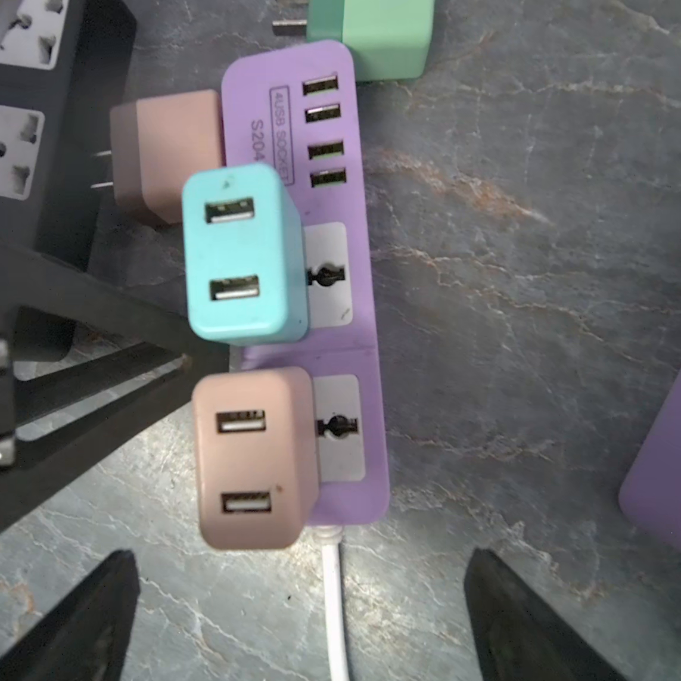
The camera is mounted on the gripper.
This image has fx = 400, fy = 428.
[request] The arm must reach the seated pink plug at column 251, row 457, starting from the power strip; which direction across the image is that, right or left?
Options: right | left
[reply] left
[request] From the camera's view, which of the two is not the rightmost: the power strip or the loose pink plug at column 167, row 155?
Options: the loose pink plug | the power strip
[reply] the loose pink plug
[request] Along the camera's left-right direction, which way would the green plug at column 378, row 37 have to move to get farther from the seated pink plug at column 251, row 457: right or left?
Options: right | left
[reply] right
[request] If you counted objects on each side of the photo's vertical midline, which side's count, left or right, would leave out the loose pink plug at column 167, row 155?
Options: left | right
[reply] right
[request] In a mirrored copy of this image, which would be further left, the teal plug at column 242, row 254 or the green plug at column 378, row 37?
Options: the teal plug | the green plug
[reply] the green plug
